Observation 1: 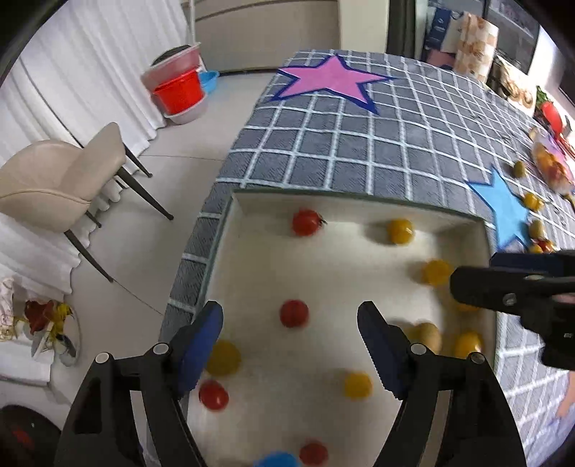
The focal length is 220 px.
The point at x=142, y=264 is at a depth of 84.0 centimetres.
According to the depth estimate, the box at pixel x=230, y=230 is 16.9 centimetres from the camera.
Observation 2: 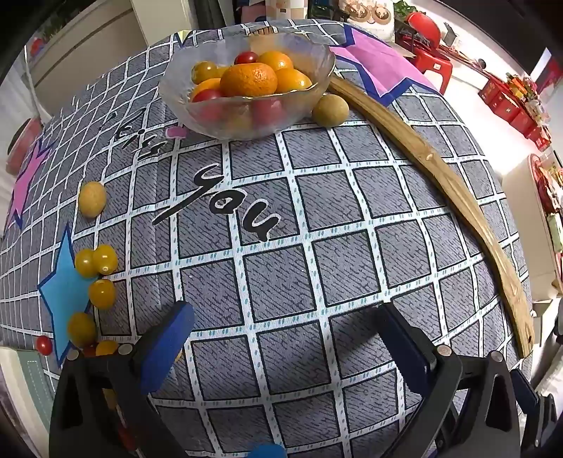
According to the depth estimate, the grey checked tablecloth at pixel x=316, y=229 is 12.6 centimetres from the camera.
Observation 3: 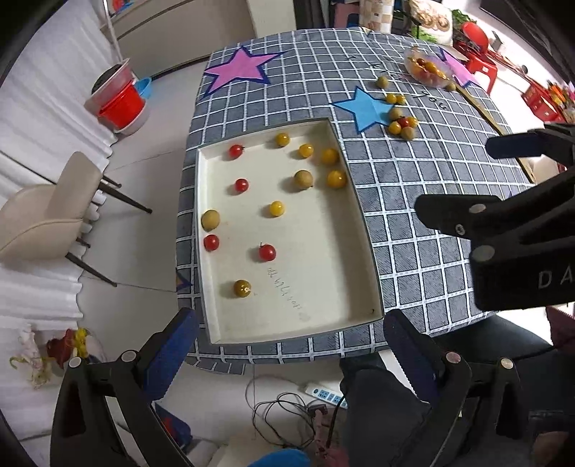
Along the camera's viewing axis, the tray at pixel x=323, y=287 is 27.2 centimetres out.
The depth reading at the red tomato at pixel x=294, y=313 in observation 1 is 14.2 centimetres.
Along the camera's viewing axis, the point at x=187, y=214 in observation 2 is 12.9 centimetres out.
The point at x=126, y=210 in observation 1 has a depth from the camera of 99.2 centimetres.
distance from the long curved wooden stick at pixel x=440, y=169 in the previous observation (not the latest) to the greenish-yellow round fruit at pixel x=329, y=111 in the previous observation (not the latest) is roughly 9.7 centimetres
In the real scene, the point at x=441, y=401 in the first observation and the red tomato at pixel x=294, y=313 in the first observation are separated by 14.3 centimetres, point to point.
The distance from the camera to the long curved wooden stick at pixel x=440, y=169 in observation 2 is 13.1 centimetres.
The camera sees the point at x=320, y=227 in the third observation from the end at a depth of 17.1 centimetres.
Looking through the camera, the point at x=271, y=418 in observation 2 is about 9.4 centimetres away.
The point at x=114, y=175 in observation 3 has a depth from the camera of 111.3 centimetres.
